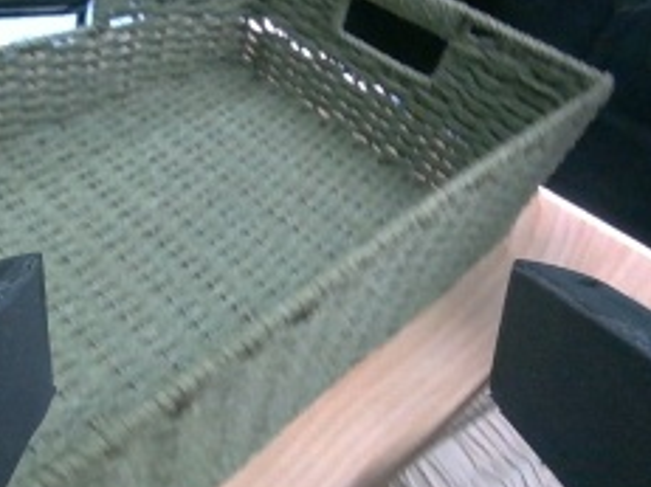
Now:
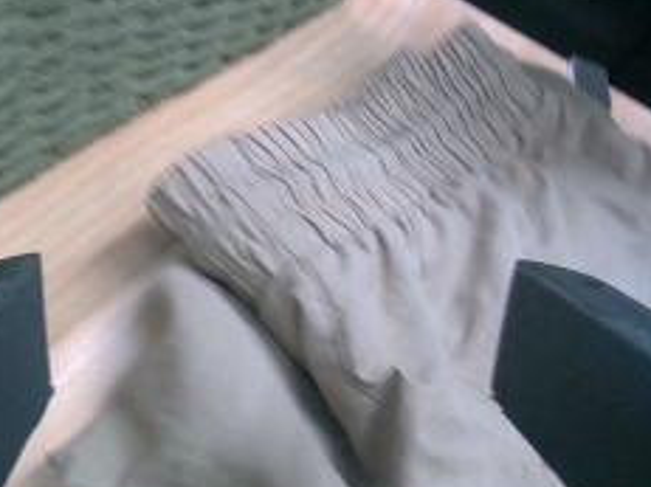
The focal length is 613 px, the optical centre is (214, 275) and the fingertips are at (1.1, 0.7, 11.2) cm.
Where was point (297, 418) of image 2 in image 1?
out of view
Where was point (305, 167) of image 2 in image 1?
[515, 463]
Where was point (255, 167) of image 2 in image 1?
[476, 467]
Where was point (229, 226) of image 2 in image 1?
out of view
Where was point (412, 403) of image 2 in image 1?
out of view
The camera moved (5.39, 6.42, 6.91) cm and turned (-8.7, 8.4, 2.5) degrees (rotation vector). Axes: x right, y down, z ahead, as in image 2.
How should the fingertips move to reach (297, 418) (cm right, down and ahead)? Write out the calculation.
Match in image 1: out of view, so can't triangulate
Estimated depth ~ 15.0 cm
Right of the camera = (x - centre x) * depth / focal length = (297 - 214) * 15.0 / 613 = 2.0 cm
Down from the camera = (y - centre y) * depth / focal length = (418 - 275) * 15.0 / 613 = 3.5 cm
Offset = (right, down, depth) - fingertips = (2.0, 3.5, 15.0) - (1.1, 0.7, 11.2) = (0.9, 2.8, 3.8) cm
Between the fingers? no
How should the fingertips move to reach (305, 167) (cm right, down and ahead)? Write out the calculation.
Match in image 1: (515, 463)
Lens distortion: small
With the camera's turn undone = (515, 463) rotated by (8.7, -8.4, -2.5) degrees = (408, 347)
Shift in y = 347 - 167 = 180 px
Pixels from centre = 347 - 275 = 72 px
Depth = (focal length * move down - pixels from centre * move ahead) / shift = (613 * 6.42 - 72 * 6.91) / 180 = (3935.46 - 497.52) / 180 = 3437.94 / 180 = 19.1 cm
Right of the camera = (x - centre x) * depth / focal length = (305 - 214) * 19.1 / 613 = 2.8 cm
Down from the camera = (y - centre y) * depth / focal length = (167 - 275) * 19.1 / 613 = -3.4 cm
Offset = (right, down, depth) - fingertips = (2.8, -3.4, 19.1) - (1.1, 0.7, 11.2) = (1.7, -4.1, 7.9) cm
Between the fingers? no
